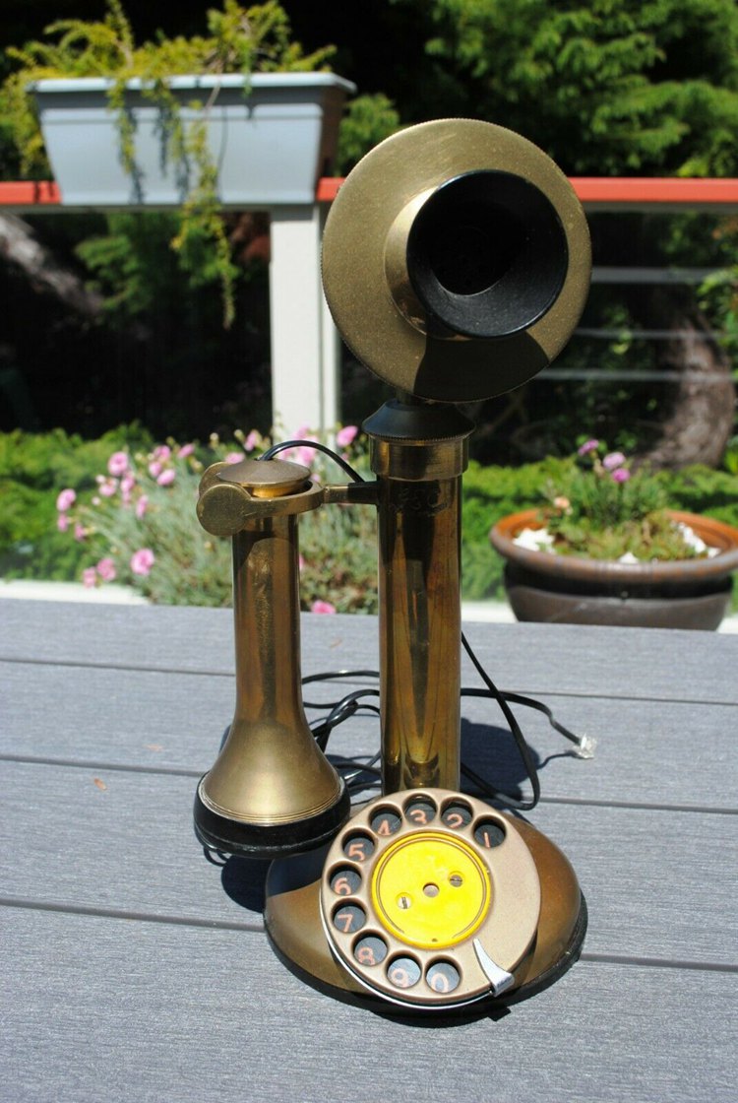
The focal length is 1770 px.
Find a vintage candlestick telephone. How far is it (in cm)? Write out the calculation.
Location: (440, 338)
Edge pixels: (367, 1000), (453, 119)
Apparent span = √((453 - 367)² + (1000 - 119)²) = 885 px
Real span ≈ 31.8 cm
Distance = focal length · real span / apparent span = 1770 · 31.8 / 885 = 63.6 cm
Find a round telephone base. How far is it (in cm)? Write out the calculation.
Location: (339, 984)
Edge pixels: (269, 931), (586, 927)
Apparent span = √((586 - 269)² + (931 - 927)²) = 317 px
Real span ≈ 11.5 cm
Distance = focal length · real span / apparent span = 1770 · 11.5 / 317 = 64.2 cm
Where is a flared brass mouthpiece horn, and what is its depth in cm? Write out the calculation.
Location: (455, 260)
Edge pixels: (451, 402), (461, 119)
Apparent span = √((461 - 451)² + (402 - 119)²) = 283 px
Real span ≈ 9.7 cm
Distance = focal length · real span / apparent span = 1770 · 9.7 / 283 = 60.7 cm
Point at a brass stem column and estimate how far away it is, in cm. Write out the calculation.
Location: (420, 589)
Edge pixels: (420, 404), (420, 784)
Apparent span = 784 - 404 = 380 px
Real span ≈ 14.1 cm
Distance = focal length · real span / apparent span = 1770 · 14.1 / 380 = 65.7 cm
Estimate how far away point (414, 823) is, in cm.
65.4
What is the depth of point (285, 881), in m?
0.66
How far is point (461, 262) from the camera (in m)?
0.60
